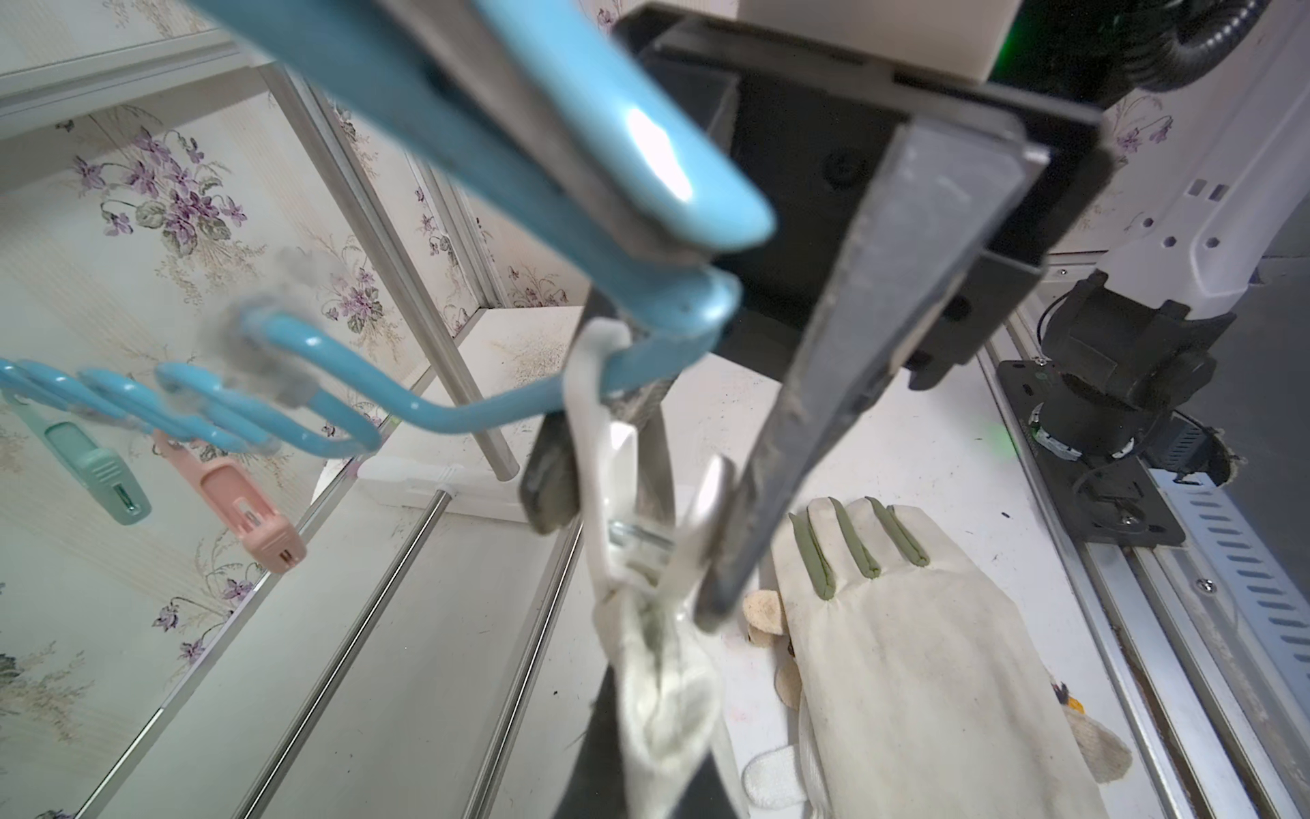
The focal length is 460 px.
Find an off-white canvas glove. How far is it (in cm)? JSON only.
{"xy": [943, 735], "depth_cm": 26.3}
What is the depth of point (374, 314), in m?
0.650
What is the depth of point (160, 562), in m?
0.427
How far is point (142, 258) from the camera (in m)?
0.418
